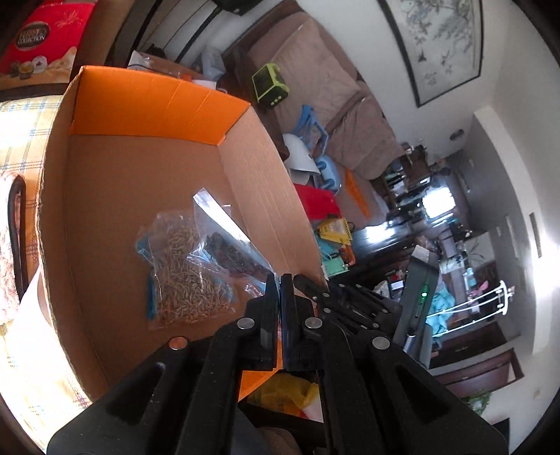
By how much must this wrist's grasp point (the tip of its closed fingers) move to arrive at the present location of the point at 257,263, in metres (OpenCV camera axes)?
(-0.013, -0.011, 0.005)

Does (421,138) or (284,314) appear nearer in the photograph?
(284,314)

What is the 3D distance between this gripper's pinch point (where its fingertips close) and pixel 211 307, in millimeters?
105

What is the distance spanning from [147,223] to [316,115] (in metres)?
0.96

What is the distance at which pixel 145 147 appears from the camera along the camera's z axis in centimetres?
21.8

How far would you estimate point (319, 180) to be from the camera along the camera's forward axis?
945mm

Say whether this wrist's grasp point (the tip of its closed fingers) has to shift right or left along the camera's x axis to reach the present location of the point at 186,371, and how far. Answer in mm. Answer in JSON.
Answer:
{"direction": "left", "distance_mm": 30}

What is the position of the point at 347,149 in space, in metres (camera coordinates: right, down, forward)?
(0.470, -0.513, 1.350)

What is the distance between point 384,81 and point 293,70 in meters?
0.99

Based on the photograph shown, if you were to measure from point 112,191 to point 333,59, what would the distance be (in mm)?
1028

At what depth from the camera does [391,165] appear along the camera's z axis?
2251mm

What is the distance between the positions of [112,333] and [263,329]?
15.4 centimetres

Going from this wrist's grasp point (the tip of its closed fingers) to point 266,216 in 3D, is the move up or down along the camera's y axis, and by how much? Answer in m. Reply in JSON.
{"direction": "up", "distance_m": 0.047}

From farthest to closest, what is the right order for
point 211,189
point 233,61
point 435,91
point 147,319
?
point 435,91 → point 233,61 → point 211,189 → point 147,319

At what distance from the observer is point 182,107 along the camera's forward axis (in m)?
0.21

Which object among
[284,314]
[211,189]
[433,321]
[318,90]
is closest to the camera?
[284,314]

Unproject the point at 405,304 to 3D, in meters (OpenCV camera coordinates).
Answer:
(0.100, 0.062, 0.141)

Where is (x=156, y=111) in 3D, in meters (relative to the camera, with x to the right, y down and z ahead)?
(-0.141, -0.132, 0.195)

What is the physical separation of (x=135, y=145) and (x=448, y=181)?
164.43 inches

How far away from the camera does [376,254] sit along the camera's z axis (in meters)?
2.48

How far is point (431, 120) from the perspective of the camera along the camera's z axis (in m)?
1.81

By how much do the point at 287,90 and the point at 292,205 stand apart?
0.42m

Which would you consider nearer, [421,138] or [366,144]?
[366,144]

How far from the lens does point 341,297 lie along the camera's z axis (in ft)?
0.75

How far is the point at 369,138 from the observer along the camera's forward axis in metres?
1.39

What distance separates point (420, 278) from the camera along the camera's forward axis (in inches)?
5.42

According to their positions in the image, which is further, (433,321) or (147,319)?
(433,321)
